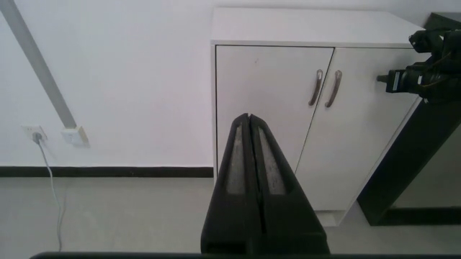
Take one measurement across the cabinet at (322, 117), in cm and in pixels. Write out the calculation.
Actual size ~ 44.7 cm
Edges: (213, 115), (406, 119)
Apparent size = sqrt((406 - 213)**2 + (119 - 115)**2) = 193 px
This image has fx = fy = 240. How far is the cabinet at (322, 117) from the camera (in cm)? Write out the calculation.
Distance from the camera = focal length * actual size / apparent size = 240 * 44.7 / 193 = 55.6 cm
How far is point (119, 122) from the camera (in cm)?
82.7
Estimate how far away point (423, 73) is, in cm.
35.9
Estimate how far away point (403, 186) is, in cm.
70.6
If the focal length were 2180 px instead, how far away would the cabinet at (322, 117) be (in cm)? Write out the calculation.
Distance from the camera = focal length * actual size / apparent size = 2180 * 44.7 / 193 = 504.9 cm
